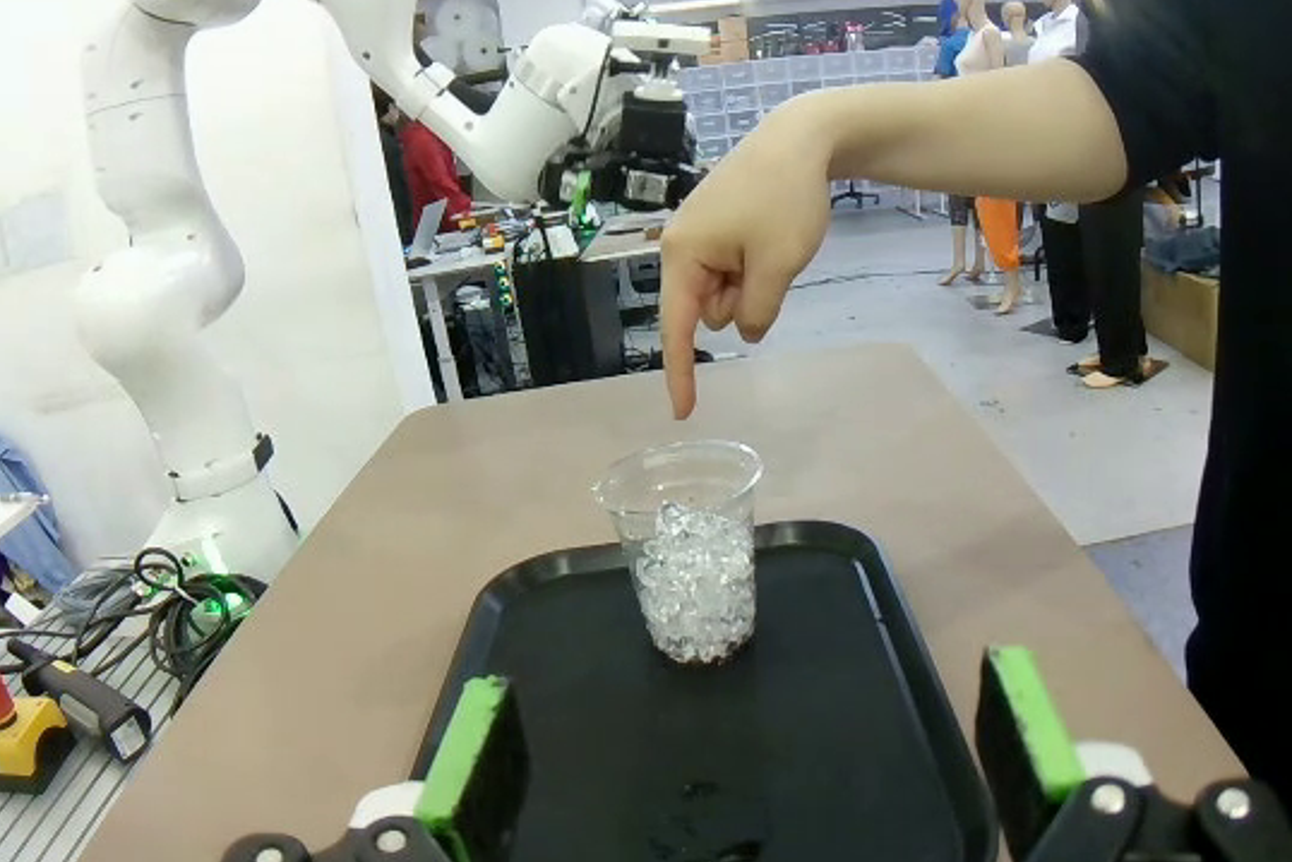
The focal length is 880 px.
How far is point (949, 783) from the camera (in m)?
0.334
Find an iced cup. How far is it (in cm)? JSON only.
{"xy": [692, 555], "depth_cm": 42.5}
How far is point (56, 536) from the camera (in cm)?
208.1
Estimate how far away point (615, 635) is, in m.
0.492
